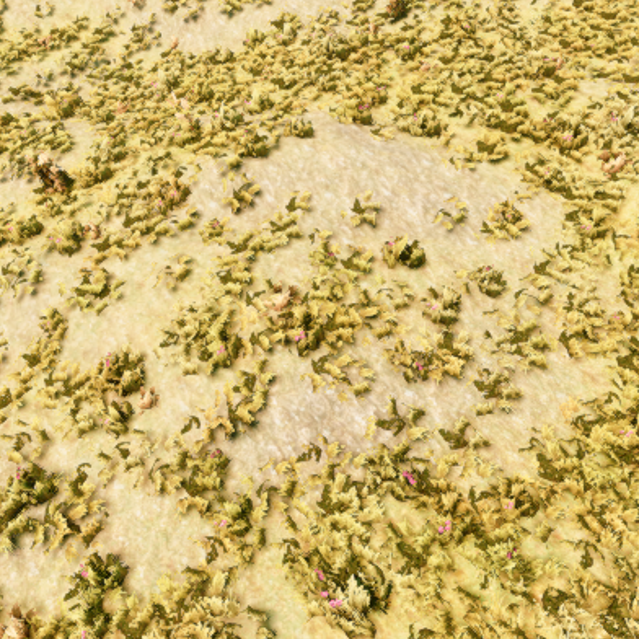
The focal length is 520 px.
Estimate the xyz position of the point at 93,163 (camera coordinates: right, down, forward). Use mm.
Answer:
(-4333, -2975, 9429)

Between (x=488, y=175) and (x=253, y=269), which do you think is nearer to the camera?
(x=253, y=269)

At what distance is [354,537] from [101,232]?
20.5 feet

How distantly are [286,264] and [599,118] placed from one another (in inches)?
286

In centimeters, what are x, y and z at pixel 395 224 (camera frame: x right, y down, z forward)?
(122, -163, 922)

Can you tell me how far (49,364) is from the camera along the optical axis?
7.22 meters

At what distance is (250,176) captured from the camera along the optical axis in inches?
360

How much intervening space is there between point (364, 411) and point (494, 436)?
174 cm

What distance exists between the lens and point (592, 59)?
1255 centimetres

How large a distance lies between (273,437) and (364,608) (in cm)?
218

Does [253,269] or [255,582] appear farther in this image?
[253,269]

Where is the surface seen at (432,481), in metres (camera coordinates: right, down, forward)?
(1.33, 1.98, 6.65)

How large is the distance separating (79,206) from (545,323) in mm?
8066

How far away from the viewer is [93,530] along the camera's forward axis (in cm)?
590

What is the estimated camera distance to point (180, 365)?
705 centimetres

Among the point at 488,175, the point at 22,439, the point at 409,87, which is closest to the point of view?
the point at 22,439

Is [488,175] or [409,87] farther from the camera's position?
[409,87]

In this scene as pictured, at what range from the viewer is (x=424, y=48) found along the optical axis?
40.1 feet

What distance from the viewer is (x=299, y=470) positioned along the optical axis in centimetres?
662

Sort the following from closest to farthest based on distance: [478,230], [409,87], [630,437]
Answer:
[630,437]
[478,230]
[409,87]

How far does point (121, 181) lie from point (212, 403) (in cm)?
492

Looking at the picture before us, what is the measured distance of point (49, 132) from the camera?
10635 millimetres

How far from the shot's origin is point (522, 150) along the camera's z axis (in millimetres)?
10715
